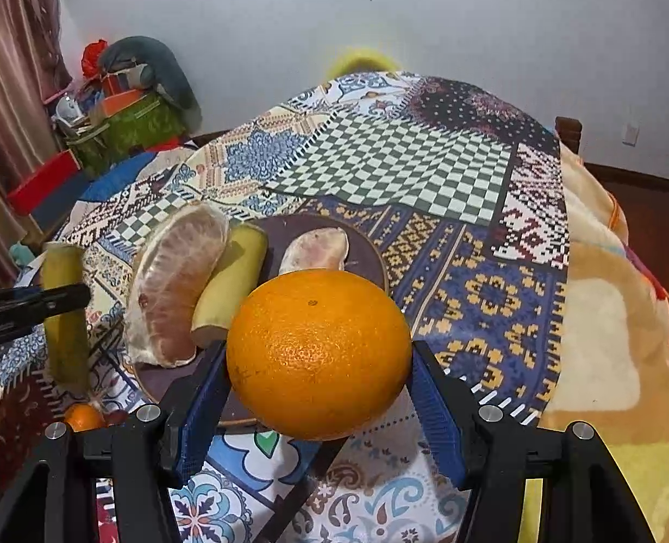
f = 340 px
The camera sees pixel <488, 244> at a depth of 25.5 centimeters.
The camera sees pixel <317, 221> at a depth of 28.1 centimeters.
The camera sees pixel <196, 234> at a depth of 21.0 centimeters.
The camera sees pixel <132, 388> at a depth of 20.2 centimeters.
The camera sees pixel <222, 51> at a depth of 126.6 centimeters.
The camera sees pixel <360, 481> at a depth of 14.2 centimeters.
